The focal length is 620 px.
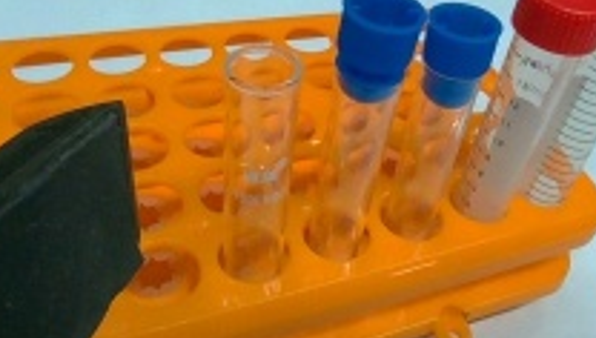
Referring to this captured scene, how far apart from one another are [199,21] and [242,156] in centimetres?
20.6

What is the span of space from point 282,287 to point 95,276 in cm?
8.1

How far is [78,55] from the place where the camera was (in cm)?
21.5

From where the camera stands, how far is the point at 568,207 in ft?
0.602

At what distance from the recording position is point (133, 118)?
7.71 inches

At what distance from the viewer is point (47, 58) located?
0.214 metres

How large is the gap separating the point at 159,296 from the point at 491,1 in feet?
0.946

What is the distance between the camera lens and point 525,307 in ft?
0.701

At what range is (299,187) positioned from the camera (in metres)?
0.183

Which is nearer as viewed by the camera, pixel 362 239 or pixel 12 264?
pixel 12 264

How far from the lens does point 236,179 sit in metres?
0.137

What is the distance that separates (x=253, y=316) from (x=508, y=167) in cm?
7.5

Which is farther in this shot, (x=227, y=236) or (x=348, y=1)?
(x=227, y=236)

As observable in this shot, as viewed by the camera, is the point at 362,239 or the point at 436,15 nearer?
the point at 436,15

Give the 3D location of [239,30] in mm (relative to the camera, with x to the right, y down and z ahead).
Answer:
(-21, -52, 233)

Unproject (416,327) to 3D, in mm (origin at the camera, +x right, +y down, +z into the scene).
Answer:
(36, 47, 186)

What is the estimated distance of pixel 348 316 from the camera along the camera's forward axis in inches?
6.76

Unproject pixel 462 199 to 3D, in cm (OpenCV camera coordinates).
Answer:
(4.7, 0.9, 17.5)

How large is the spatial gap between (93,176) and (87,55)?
0.149 meters

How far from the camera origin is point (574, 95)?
158 mm

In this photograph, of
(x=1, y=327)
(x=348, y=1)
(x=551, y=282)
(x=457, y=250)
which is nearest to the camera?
(x=1, y=327)

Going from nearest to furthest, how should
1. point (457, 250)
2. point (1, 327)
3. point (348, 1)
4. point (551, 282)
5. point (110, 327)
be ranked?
point (1, 327) < point (348, 1) < point (110, 327) < point (457, 250) < point (551, 282)

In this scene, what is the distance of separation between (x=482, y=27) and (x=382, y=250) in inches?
2.64
